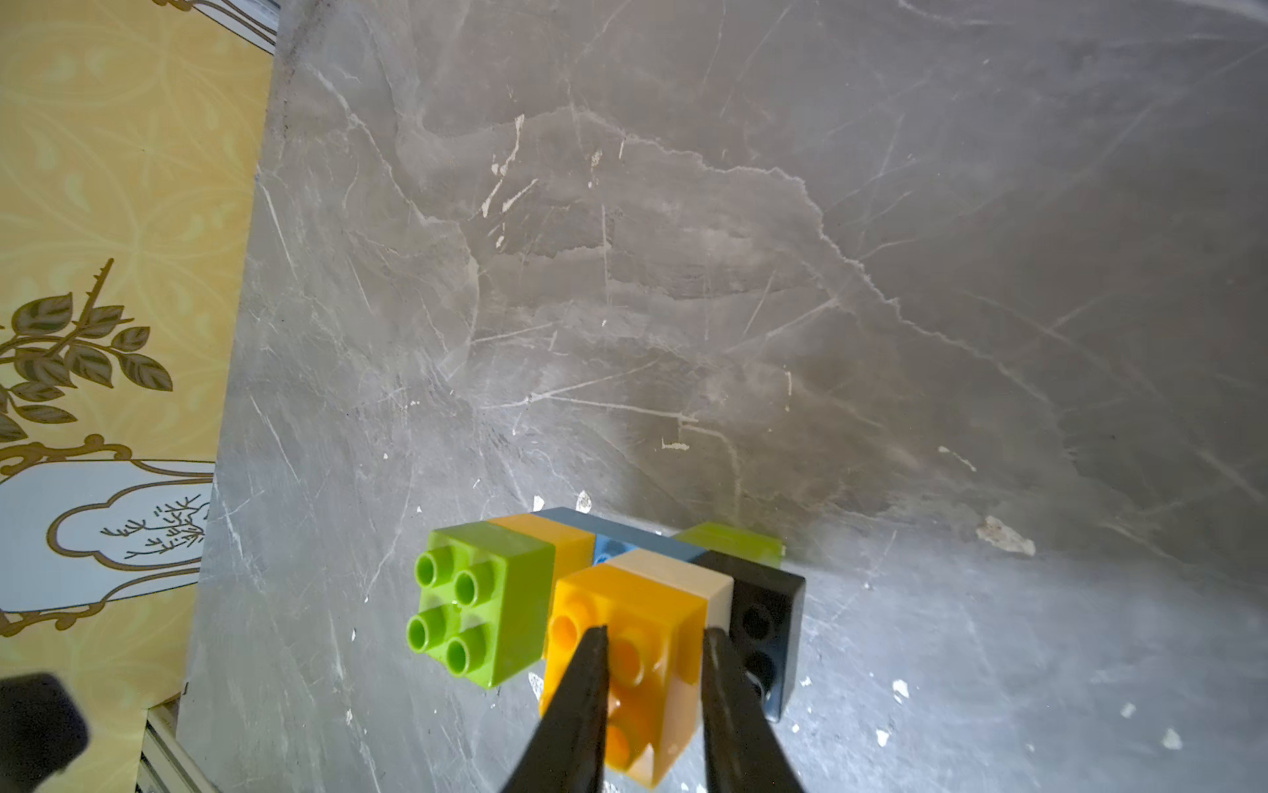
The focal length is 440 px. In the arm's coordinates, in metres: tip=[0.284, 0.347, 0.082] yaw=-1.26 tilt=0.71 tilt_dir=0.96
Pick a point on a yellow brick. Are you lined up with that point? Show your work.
Yellow brick: pixel (647, 605)
Spot straight below the gripper: (653, 651)
Gap right in the picture: about 0.001 m
Gap up in the picture: about 0.011 m
Picture right, in the arm's axes = (cos(yaw), sin(yaw)) = (cos(-1.26), sin(-1.26)) = (0.306, -0.952)
Picture up, in the arm's axes = (-sin(yaw), cos(yaw)) = (0.952, 0.306)
Move = gap right * picture right + gap up * picture up = 0.001 * (0.306, -0.952) + 0.011 * (0.952, 0.306) = (0.011, 0.002) m
Goal = tip + move = (0.284, 0.347) + (0.011, 0.002) = (0.295, 0.349) m
Distance to move = sqrt(0.011^2 + 0.002^2) = 0.011 m
Lined up (within 0.02 m)? 0.011 < 0.02, so yes
